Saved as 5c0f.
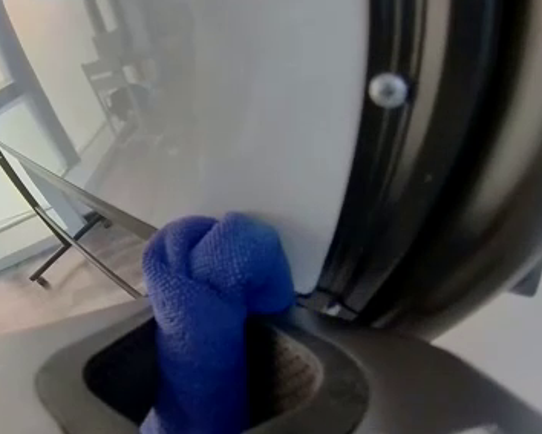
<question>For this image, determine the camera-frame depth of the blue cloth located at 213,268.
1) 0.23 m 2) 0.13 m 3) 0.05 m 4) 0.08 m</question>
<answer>4) 0.08 m</answer>
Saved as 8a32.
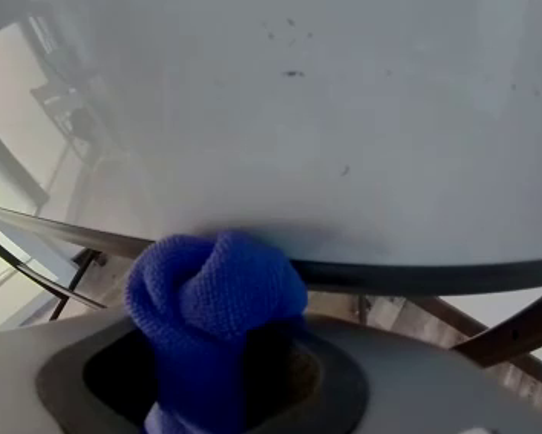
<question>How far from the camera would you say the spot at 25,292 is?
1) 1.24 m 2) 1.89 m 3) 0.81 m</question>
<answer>3) 0.81 m</answer>
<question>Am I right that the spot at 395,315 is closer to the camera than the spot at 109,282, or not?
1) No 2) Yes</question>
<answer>2) Yes</answer>
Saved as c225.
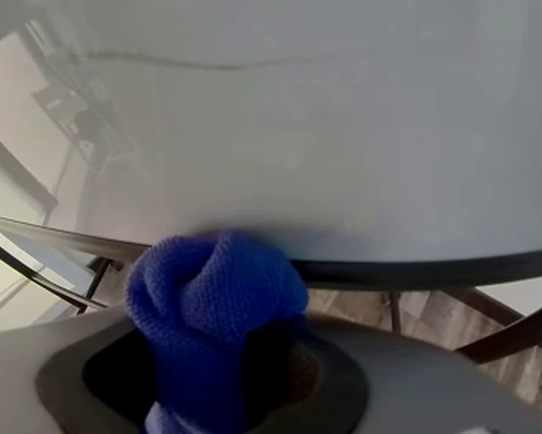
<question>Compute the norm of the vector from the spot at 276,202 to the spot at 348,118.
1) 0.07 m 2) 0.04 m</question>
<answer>2) 0.04 m</answer>
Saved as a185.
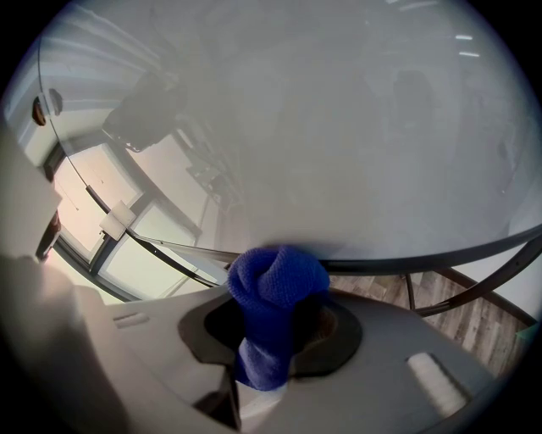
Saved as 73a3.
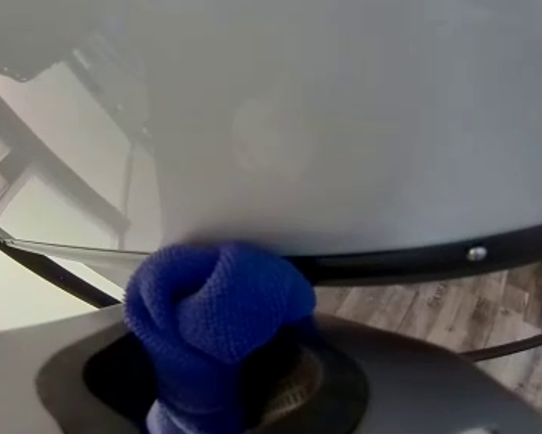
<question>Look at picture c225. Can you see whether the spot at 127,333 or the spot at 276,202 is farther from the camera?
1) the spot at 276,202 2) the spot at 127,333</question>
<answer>1) the spot at 276,202</answer>
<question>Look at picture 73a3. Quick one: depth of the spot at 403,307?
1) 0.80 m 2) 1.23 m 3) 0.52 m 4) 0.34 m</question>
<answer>1) 0.80 m</answer>
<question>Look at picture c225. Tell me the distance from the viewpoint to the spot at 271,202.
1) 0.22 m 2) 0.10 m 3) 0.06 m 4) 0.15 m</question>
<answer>2) 0.10 m</answer>
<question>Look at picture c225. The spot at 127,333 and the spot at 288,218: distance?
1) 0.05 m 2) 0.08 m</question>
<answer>2) 0.08 m</answer>
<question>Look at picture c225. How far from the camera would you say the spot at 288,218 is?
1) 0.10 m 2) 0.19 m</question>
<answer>1) 0.10 m</answer>
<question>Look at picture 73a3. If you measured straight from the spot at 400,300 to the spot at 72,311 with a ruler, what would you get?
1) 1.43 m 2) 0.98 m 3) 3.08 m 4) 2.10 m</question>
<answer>1) 1.43 m</answer>
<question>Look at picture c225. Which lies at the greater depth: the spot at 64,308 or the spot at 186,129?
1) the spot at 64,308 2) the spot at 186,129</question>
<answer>1) the spot at 64,308</answer>
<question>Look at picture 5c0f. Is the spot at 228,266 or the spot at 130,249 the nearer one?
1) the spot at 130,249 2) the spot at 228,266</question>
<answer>2) the spot at 228,266</answer>
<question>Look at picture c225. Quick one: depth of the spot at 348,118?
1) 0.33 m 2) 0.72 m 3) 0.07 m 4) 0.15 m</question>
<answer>3) 0.07 m</answer>
